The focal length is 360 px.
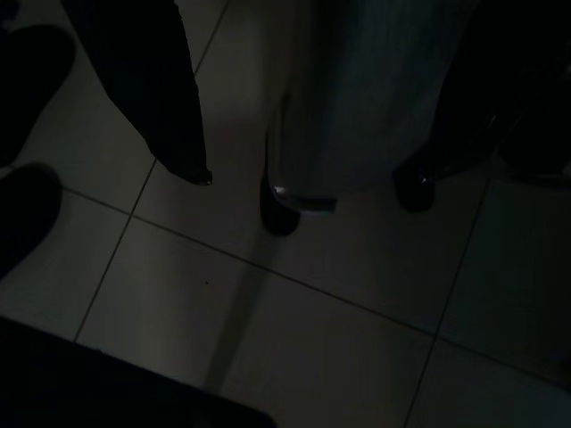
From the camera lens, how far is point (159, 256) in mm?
633

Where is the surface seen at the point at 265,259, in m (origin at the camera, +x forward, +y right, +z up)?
(0.642, -0.039, -0.070)

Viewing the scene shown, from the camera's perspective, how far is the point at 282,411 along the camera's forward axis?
2.096ft

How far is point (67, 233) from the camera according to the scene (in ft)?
2.034

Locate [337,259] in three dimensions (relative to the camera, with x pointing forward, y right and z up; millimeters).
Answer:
(649, 93, -71)

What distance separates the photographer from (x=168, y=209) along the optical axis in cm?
63.6

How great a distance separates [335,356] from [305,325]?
0.259 ft

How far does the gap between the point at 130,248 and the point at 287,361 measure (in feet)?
1.139

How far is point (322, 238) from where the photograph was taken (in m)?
0.648

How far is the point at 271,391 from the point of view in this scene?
25.12 inches

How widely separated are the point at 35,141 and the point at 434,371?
0.833 m

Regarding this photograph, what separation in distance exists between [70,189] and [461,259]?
28.43 inches

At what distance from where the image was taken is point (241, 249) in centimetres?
64.0

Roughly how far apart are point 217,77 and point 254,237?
297 millimetres

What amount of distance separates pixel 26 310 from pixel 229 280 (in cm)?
35.7

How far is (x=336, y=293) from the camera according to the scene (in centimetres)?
64.7

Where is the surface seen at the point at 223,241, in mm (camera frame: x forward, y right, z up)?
(639, -114, -37)

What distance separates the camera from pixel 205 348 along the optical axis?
63.3 centimetres
